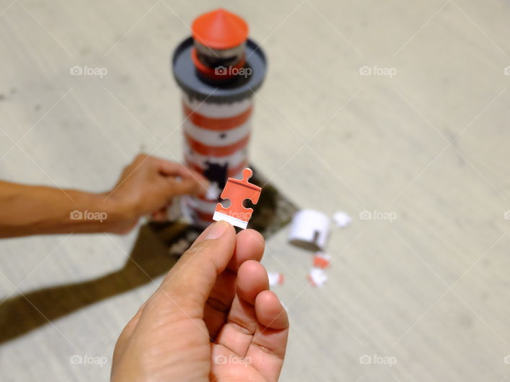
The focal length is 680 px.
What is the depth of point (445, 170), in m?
0.99
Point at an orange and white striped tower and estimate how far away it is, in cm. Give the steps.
Pixel: (216, 102)
Edges: (207, 223), (221, 9)
Apparent size = sqrt((221 - 207)^2 + (223 - 9)^2) = 214 px
Physical size: about 25.0 cm
Distance = focal length * physical size / apparent size = 680 * 25.0 / 214 = 79.4 cm
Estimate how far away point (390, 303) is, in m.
0.88
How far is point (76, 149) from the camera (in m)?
1.02
